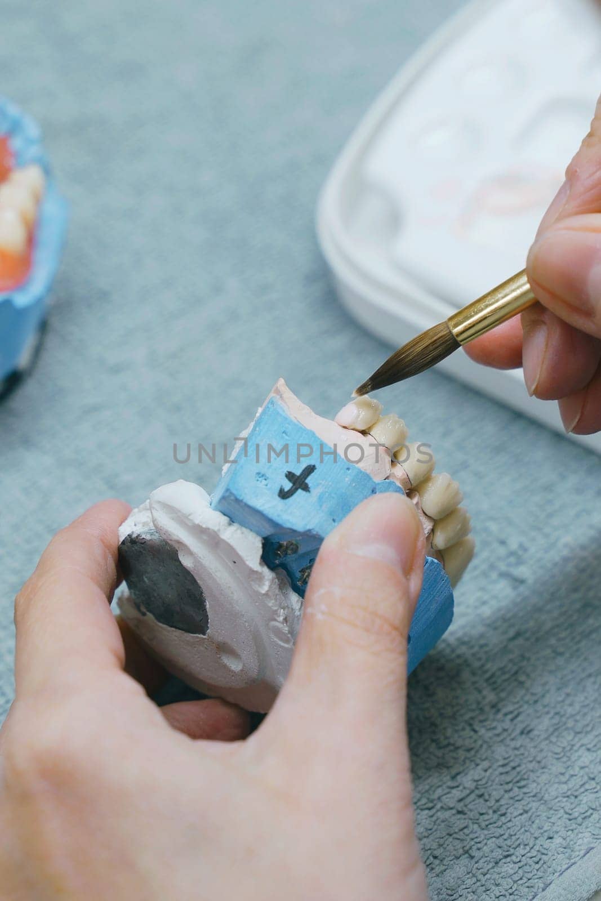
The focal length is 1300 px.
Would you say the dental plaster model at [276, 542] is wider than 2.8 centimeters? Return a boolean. True
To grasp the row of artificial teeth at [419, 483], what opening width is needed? 0.9 centimeters
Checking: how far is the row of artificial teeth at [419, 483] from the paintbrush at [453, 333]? 3.0 centimeters
